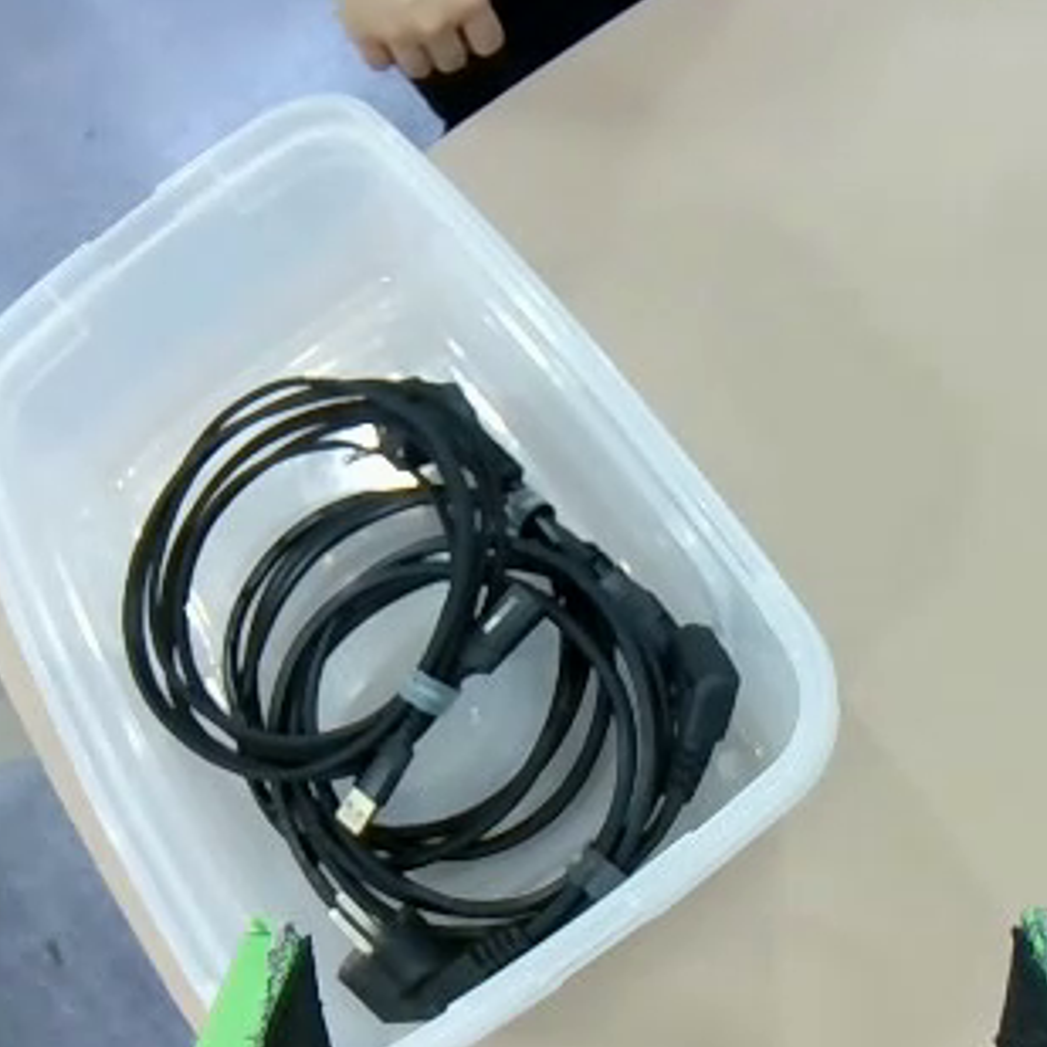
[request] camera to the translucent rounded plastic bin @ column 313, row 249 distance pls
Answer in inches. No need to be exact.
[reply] 19 inches
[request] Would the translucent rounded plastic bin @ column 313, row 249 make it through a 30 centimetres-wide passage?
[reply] yes
